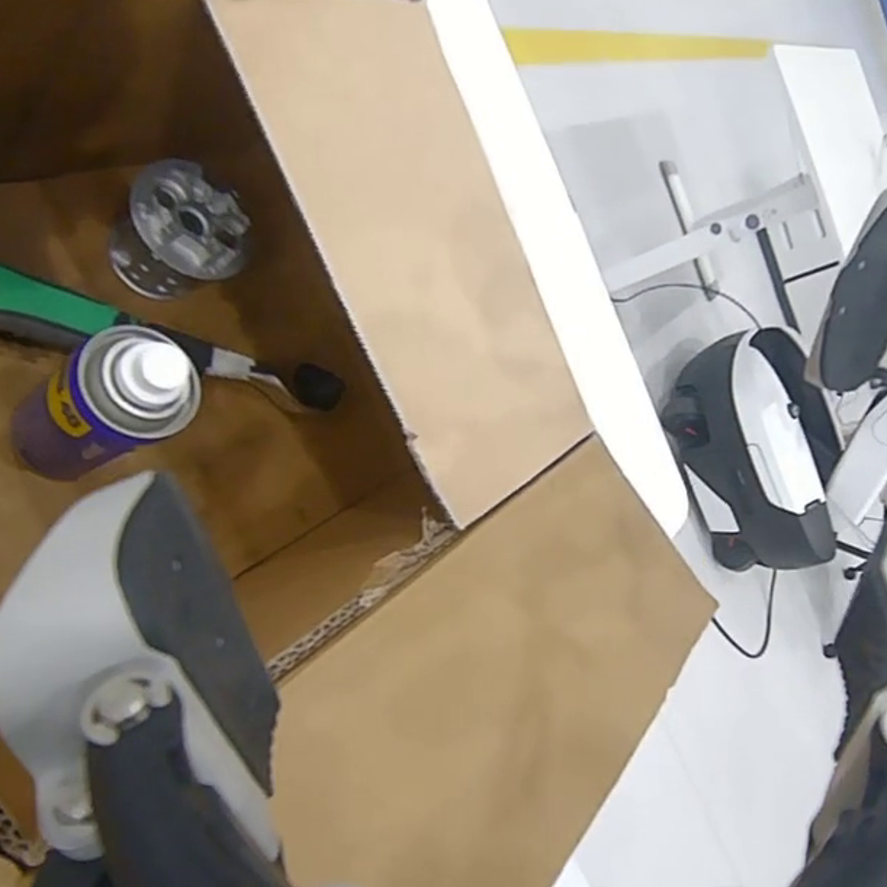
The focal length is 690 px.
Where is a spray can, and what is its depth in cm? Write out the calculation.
Location: (127, 391)
Endpoints: (78, 349), (124, 453)
Span in the image = √((124 − 78)² + (453 − 349)²) = 114 px
Real span ≈ 4.0 cm
Depth = focal length × real span / span in the image = 690 × 4.0 / 114 = 24.2 cm
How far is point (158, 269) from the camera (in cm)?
33.3
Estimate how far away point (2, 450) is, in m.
0.302
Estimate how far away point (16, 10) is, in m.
0.215
